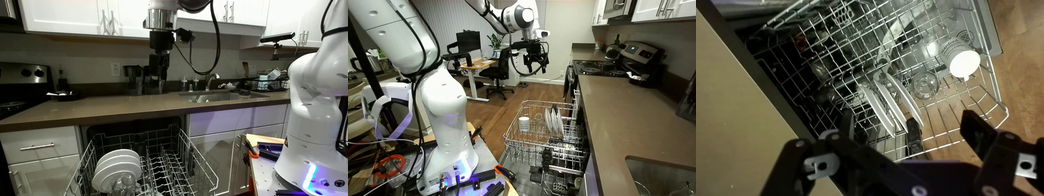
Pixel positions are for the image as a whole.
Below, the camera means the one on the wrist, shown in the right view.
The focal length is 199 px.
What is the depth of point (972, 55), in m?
0.52
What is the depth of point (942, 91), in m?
0.71
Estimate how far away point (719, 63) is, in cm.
38.7
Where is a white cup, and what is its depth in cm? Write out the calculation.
Pixel: (963, 61)
Opposite edges: (943, 43), (973, 72)
Size in pixels = sqrt((973 - 943)^2 + (72 - 43)^2) = 42 px
Real size: about 12.0 cm
Distance = focal length * real size / size in pixels = 199 * 12.0 / 42 = 56.9 cm
